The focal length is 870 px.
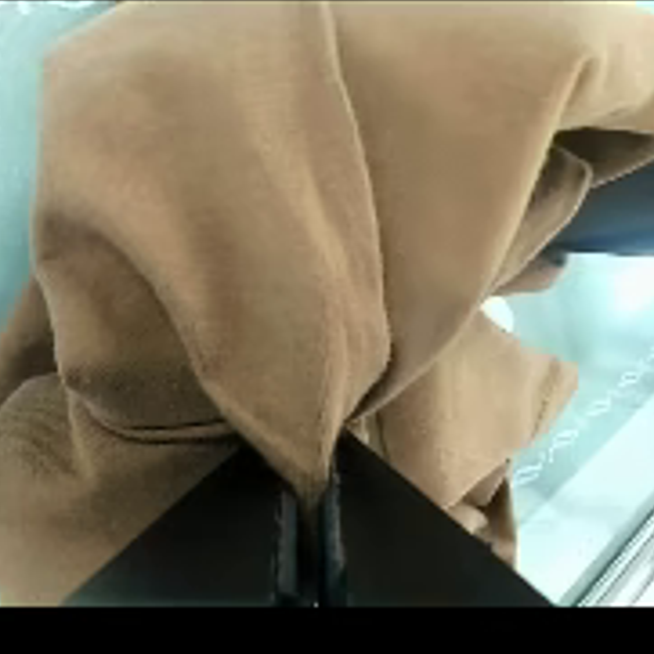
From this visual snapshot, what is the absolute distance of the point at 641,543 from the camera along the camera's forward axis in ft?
1.443

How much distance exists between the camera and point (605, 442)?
42.5 centimetres

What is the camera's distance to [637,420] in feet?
1.469

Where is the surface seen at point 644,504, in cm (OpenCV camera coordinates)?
(16.4, 9.2, 45.1)

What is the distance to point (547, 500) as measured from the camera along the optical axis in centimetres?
39.1

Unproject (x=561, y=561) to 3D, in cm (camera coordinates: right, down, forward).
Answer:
(10.7, 10.7, 39.8)

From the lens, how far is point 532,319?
1.234 feet

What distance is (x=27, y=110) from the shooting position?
9.01 inches

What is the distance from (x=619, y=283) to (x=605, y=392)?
0.177 feet

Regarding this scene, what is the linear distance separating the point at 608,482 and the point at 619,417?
33 millimetres

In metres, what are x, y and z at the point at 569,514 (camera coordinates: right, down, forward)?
(0.112, 0.087, 0.403)

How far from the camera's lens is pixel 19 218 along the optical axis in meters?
0.227

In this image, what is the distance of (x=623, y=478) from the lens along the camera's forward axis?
0.437 meters

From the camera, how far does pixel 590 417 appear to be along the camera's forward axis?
0.417 metres

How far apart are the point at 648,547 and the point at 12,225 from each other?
1.163ft
